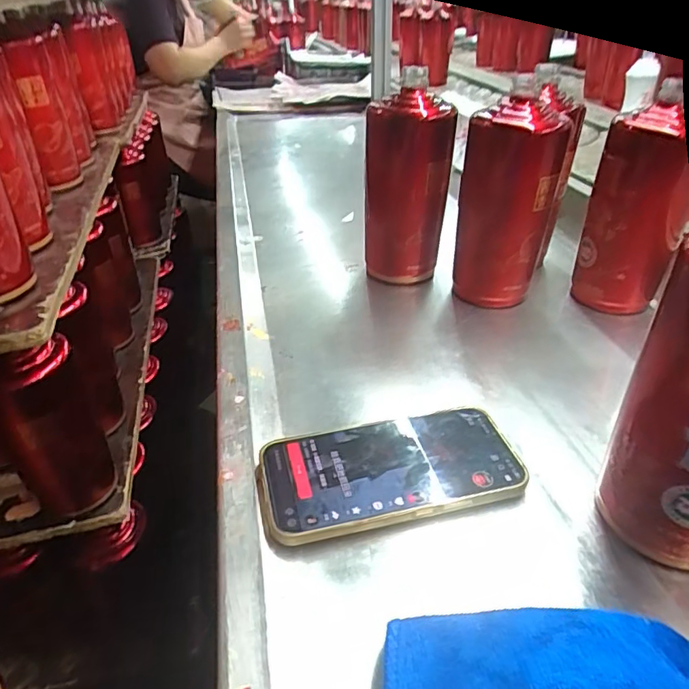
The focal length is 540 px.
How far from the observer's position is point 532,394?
0.407 meters

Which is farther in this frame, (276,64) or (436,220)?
(276,64)

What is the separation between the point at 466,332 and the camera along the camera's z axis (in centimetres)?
47.9

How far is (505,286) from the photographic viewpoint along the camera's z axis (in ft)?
1.615

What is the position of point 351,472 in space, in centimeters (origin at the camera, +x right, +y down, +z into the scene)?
(0.4, 7.9, 32.9)

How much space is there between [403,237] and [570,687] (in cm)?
41.4

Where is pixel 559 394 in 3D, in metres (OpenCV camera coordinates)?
(0.162, 0.038, 0.405)

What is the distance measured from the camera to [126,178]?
2.874 feet

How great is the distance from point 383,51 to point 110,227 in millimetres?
1064

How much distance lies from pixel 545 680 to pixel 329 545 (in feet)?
0.441

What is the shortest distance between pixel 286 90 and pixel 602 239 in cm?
85.7

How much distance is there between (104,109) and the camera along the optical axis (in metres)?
0.738

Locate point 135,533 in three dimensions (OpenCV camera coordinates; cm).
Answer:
(-21.7, 19.7, 55.8)

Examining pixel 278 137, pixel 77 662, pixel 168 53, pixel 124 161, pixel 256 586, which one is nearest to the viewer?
pixel 256 586

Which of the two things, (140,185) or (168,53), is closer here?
(140,185)

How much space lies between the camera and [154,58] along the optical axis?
1.077m

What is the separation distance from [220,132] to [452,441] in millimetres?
1034

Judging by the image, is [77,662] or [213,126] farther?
[213,126]

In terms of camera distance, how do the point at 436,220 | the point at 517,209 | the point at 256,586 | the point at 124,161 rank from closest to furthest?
1. the point at 256,586
2. the point at 517,209
3. the point at 436,220
4. the point at 124,161

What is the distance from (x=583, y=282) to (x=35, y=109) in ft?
1.840

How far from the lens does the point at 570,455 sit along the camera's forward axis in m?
0.357

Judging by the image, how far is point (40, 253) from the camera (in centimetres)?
49.5

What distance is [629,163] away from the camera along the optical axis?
0.430 meters
